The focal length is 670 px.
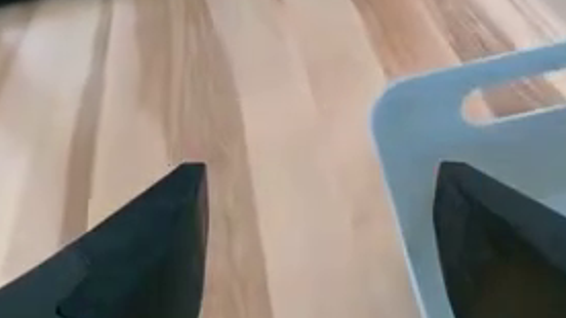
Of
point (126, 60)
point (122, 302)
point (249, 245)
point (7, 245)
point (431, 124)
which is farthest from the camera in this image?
point (126, 60)

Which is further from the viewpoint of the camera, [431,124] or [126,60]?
[126,60]

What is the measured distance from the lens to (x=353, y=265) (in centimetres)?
30.0

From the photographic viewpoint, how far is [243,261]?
1.031 feet

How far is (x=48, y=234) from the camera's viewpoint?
13.81 inches

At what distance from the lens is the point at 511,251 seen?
0.265 ft

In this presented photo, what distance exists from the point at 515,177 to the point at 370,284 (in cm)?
7.7

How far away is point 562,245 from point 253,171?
11.06 inches

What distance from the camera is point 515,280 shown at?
8.0cm

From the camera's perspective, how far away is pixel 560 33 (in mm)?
384

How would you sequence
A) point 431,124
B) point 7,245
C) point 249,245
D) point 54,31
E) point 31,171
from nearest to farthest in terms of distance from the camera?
point 431,124
point 249,245
point 7,245
point 31,171
point 54,31

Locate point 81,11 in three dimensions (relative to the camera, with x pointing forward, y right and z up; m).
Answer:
(0.522, -0.164, 0.120)

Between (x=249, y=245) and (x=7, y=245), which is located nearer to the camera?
(x=249, y=245)

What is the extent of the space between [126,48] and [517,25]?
265mm

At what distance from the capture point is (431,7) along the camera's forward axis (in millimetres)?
430

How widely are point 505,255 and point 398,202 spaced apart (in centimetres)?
19.9

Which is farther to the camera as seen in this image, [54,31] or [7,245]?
[54,31]

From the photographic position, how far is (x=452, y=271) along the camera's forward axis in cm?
10.0

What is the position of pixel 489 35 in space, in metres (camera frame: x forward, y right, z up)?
(0.396, 0.123, 0.074)

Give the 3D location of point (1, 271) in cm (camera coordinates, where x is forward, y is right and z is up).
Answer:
(33.9, -14.3, -5.7)

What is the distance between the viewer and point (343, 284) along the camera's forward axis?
0.295m

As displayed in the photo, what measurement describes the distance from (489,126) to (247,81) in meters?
0.180

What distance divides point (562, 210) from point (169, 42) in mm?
283
